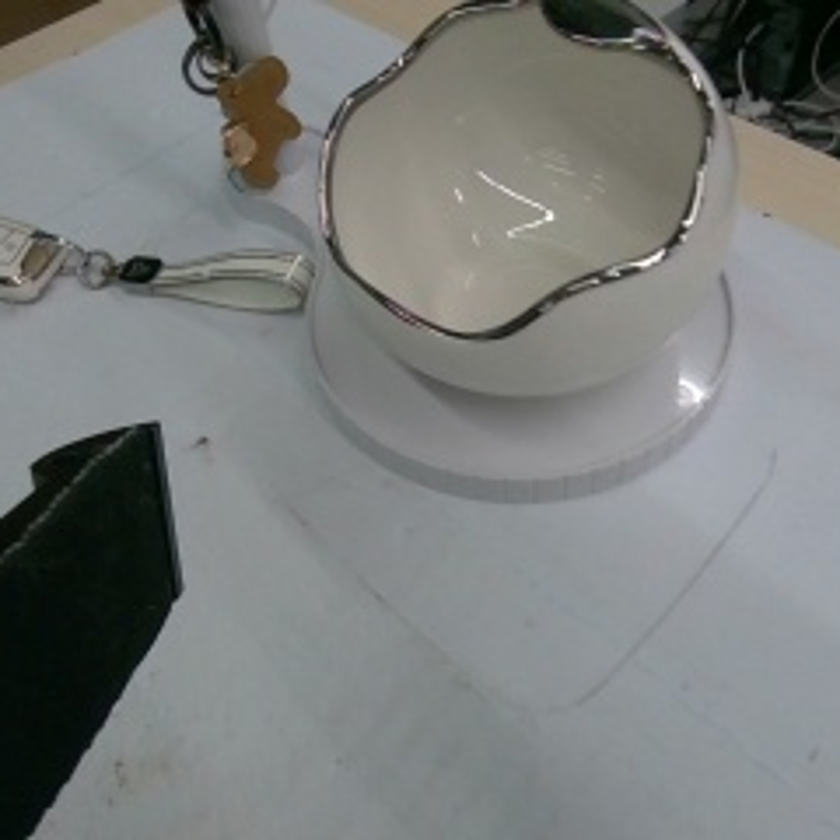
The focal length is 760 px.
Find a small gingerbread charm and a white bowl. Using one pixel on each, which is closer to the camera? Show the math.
Small gingerbread charm: at (260, 127), depth ~ 32.2 cm
White bowl: at (530, 169), depth ~ 29.0 cm
Comparison: 29.0 < 32.2
Closer to the camera: white bowl
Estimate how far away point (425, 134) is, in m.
0.278
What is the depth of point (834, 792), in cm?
20.7
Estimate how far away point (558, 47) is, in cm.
24.4
